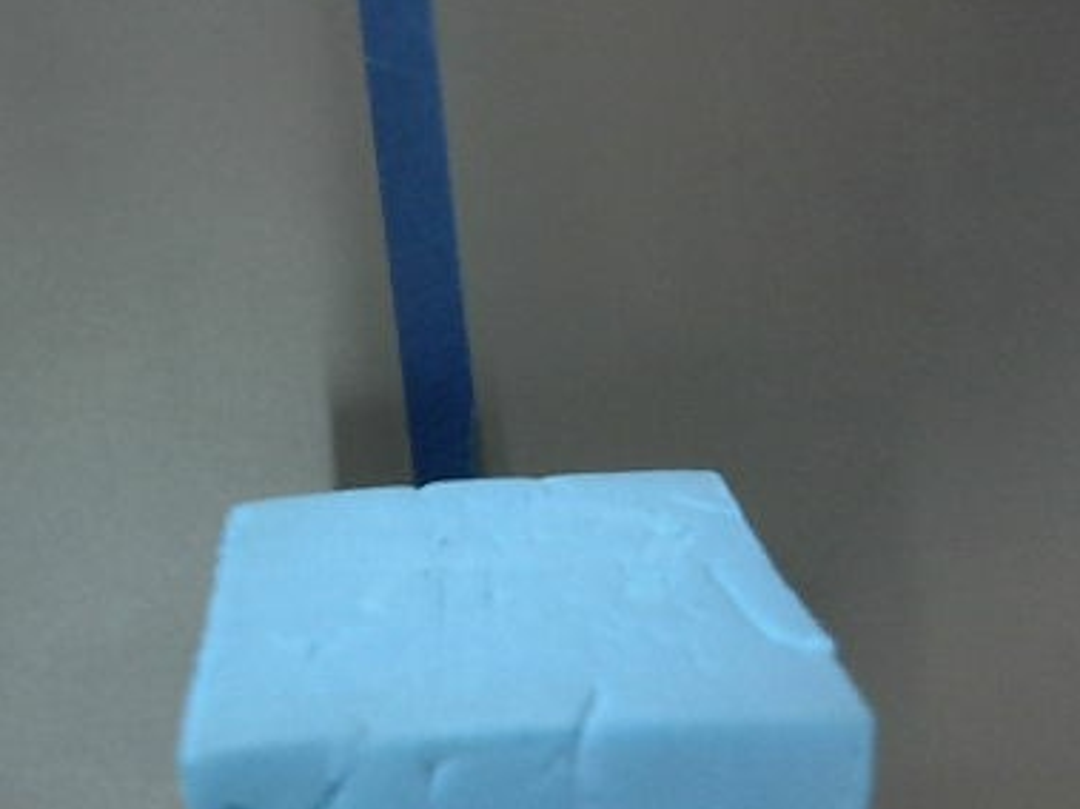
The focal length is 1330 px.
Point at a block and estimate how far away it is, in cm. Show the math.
Position in the image: (525, 739)
Edges: (183, 777), (870, 777)
Apparent span = 870 - 183 = 687 px
Physical span ≈ 5.7 cm
Depth = focal length × physical span / apparent span = 1330 × 5.7 / 687 = 11.0 cm
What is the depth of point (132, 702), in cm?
20.5
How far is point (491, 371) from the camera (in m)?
0.191
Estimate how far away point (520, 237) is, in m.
0.187
